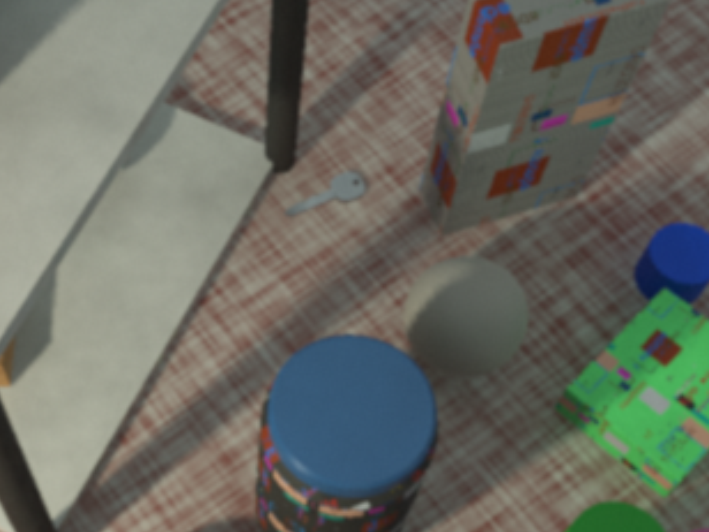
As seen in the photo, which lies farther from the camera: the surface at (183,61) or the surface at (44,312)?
The surface at (44,312)
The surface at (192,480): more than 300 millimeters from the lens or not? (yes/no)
Yes
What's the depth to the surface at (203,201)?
Approximately 770 millimeters
